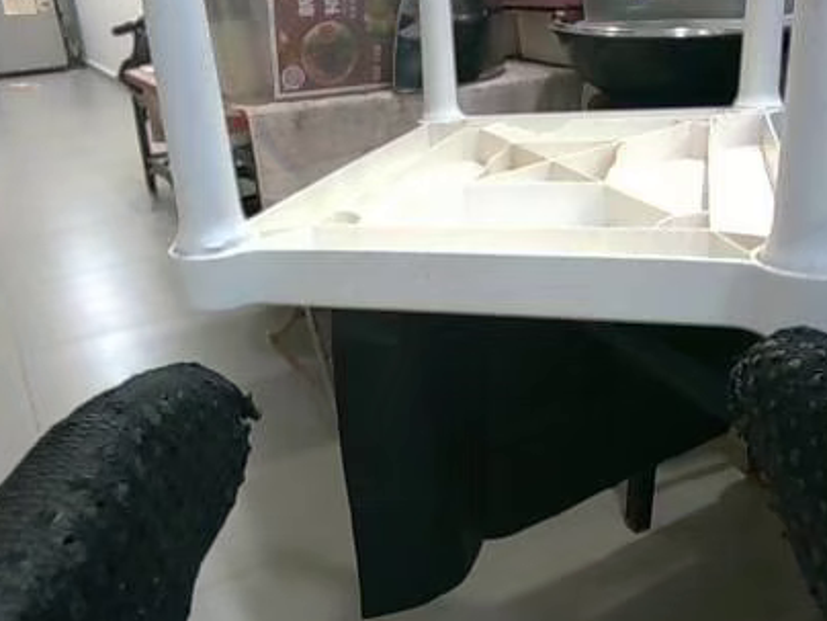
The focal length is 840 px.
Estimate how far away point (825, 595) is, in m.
0.084
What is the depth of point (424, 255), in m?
0.461
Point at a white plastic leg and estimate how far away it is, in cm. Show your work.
Position in the image: (177, 70)
Edges: (149, 41), (208, 32)
Span in the image = sqrt((208 - 149)^2 + (41 - 32)^2) = 60 px
Real span: about 3.3 cm
Distance = focal length * real span / span in the image = 840 * 3.3 / 60 = 46.2 cm
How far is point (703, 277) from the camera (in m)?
0.411
